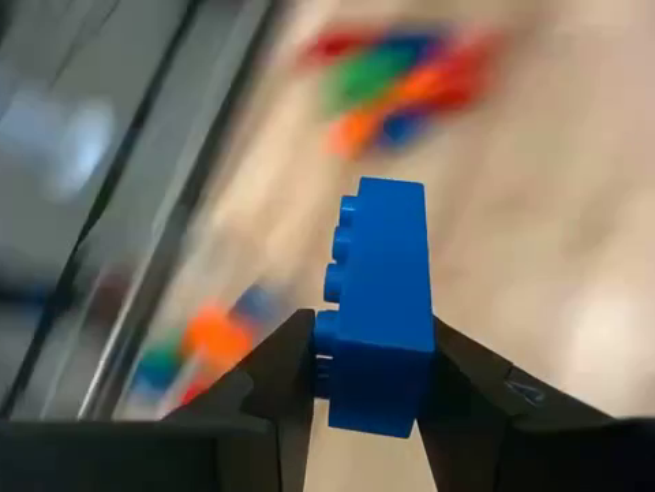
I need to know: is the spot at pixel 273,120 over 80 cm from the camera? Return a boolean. false
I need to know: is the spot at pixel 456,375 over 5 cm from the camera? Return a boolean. true
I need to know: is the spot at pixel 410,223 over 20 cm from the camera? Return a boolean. false
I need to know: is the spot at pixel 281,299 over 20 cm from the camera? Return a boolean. true
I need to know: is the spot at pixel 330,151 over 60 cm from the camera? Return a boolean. false
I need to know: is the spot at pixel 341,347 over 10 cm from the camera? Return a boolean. false
